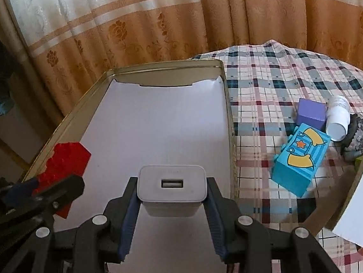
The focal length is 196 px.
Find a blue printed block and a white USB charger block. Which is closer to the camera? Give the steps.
Blue printed block: pixel (300, 161), depth ≈ 14.2 cm
White USB charger block: pixel (170, 187), depth ≈ 11.0 cm
Compare the depths: 11.0 < 14.2
Closer: white USB charger block
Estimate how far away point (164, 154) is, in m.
0.213
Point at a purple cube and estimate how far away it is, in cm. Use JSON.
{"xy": [310, 113], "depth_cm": 19.3}
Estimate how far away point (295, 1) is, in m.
0.362
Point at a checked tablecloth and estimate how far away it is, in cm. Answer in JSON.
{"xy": [280, 64], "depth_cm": 31.0}
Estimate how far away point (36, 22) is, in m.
0.635
